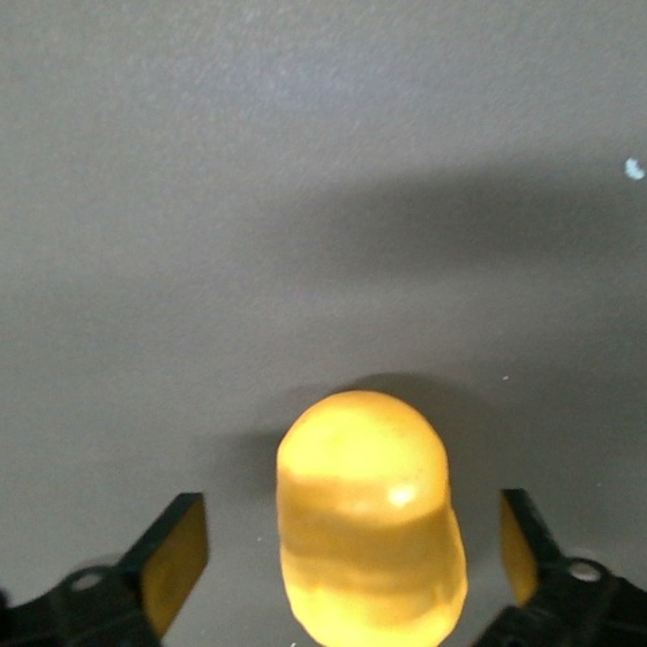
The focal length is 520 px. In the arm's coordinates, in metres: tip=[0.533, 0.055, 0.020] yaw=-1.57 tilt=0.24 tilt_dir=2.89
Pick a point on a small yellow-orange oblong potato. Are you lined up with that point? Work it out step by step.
Small yellow-orange oblong potato: pixel (370, 518)
Where the gripper would land: (355, 526)
Offset right in the picture ≈ 0.007 m
Offset up in the picture ≈ 0.021 m
Picture right, in the arm's axes = (cos(yaw), sin(yaw)) = (cos(-1.57), sin(-1.57)) = (0.001, -1.000)
Picture up, in the arm's axes = (-sin(yaw), cos(yaw)) = (1.000, 0.001)
Move = offset right × picture right + offset up × picture up = 0.007 × (0.001, -1.000) + 0.021 × (1.000, 0.001) = (0.021, -0.007) m
Goal = tip + move = (0.533, 0.055) + (0.021, -0.007) = (0.554, 0.048) m
Distance to move = √(0.021² + (-0.007)²) = 0.022 m
Lined up (within 0.02 m)? 0.022 ≥ 0.02, so no
